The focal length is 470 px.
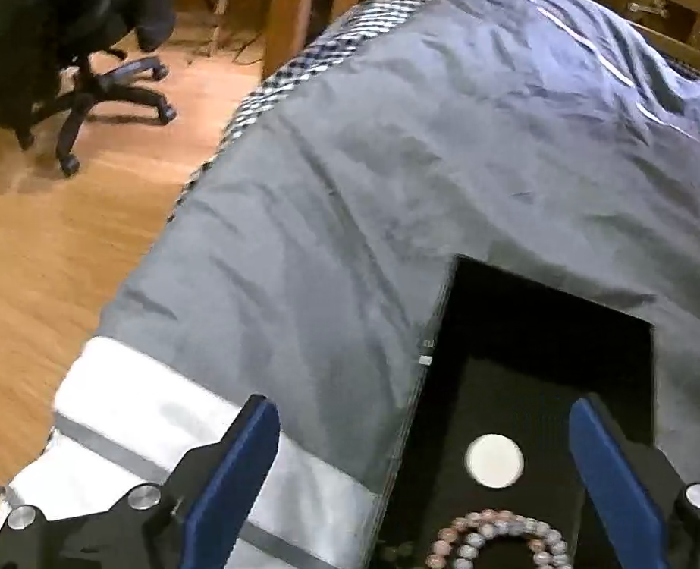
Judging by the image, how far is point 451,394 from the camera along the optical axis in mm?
252

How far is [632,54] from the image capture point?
1.482 feet

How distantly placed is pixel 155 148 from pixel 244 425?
1.36m

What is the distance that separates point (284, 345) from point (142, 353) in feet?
0.23

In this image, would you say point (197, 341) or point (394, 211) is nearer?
point (197, 341)

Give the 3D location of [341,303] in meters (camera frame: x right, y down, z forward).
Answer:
(-0.005, 0.010, 0.253)

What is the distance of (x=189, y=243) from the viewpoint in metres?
0.24

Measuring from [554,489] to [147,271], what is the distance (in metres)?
0.25

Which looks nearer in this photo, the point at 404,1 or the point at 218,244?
the point at 218,244

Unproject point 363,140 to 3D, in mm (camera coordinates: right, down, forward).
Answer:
(7, -96, 303)

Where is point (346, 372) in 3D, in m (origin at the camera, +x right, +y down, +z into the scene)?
(-0.002, 0.044, 0.236)

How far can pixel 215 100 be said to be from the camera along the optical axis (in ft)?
4.69

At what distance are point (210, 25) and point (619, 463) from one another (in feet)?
7.42

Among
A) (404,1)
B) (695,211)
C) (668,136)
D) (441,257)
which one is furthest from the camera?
(404,1)

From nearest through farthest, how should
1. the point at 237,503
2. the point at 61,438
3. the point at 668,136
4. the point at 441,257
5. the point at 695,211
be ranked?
the point at 237,503
the point at 61,438
the point at 441,257
the point at 695,211
the point at 668,136

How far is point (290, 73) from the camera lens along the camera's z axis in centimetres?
54.0

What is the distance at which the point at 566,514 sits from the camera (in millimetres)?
210

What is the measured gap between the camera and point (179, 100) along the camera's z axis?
1433mm

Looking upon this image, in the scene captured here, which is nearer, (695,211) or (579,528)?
(579,528)

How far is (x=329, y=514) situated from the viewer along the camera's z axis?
0.658ft

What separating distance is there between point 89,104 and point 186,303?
1412mm

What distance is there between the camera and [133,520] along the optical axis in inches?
2.78

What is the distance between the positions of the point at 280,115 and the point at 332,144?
4.6cm
